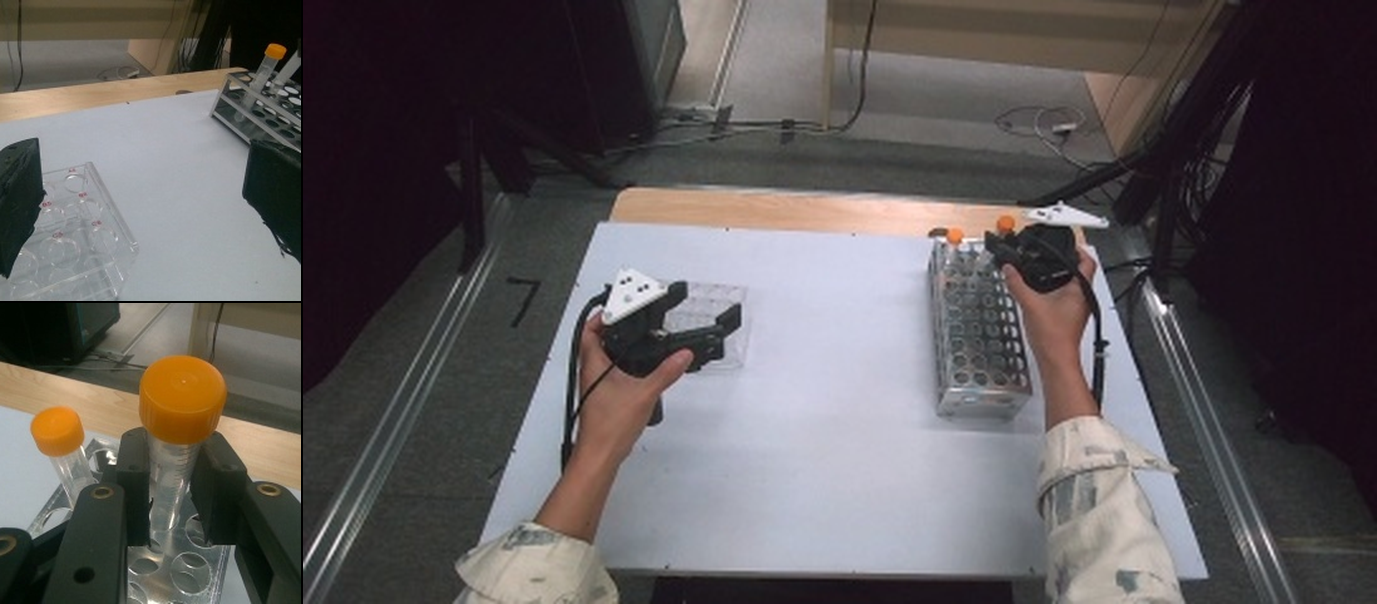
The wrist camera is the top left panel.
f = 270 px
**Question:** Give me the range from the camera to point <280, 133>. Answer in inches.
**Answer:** approx. 14.2 in

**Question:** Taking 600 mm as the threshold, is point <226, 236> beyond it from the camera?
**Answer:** no

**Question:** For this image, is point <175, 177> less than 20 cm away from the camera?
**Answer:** no

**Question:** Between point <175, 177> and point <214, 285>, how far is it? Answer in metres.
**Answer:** approx. 0.122 m

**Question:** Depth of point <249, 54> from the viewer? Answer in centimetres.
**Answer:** approx. 140.8 cm

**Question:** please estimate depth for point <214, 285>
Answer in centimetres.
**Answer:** approx. 23.5 cm

